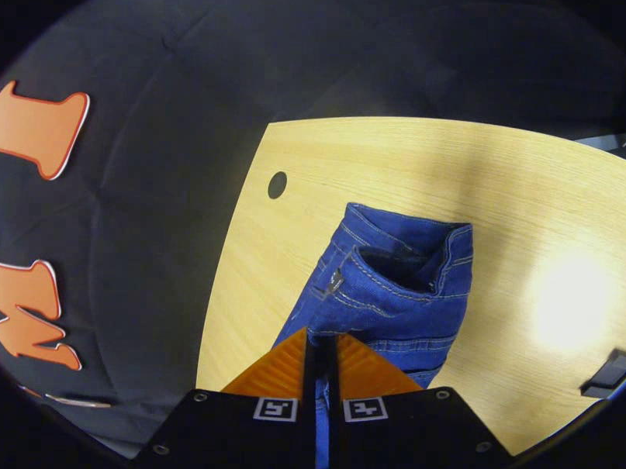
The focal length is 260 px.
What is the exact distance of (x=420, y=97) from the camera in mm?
504

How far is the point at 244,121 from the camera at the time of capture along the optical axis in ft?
1.530

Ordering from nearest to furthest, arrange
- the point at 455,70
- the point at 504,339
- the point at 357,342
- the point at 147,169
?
the point at 357,342 → the point at 504,339 → the point at 147,169 → the point at 455,70

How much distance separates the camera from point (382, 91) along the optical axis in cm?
49.1

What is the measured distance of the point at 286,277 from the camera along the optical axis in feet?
1.209

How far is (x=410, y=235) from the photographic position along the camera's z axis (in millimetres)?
226

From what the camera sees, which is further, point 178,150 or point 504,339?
point 178,150

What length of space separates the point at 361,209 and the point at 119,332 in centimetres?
59.6

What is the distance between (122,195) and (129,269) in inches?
6.66

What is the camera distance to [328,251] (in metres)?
0.310

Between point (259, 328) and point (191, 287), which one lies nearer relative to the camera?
point (259, 328)

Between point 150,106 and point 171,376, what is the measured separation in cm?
81.1

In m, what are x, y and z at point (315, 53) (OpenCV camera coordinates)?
(0.003, -0.436, 0.392)

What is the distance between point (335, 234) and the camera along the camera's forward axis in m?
0.307

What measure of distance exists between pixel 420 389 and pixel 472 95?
28.57 inches

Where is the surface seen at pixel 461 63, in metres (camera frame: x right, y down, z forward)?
(0.377, -0.489, 0.392)

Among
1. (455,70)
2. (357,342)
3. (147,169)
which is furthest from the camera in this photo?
(455,70)

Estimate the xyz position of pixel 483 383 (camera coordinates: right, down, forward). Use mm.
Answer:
(155, 157, 144)

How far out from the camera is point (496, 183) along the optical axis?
0.579 ft

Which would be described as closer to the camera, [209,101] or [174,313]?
[209,101]

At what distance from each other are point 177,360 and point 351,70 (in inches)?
38.63

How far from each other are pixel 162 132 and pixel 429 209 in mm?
444

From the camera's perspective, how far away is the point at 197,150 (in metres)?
0.418
